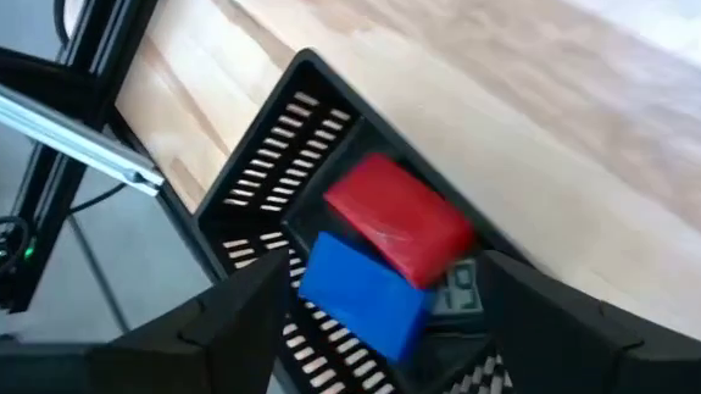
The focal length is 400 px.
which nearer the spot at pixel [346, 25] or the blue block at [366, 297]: blue block at [366, 297]
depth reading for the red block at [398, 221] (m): 0.171
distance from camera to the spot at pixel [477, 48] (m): 0.187
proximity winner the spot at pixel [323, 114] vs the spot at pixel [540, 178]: spot at pixel [540, 178]
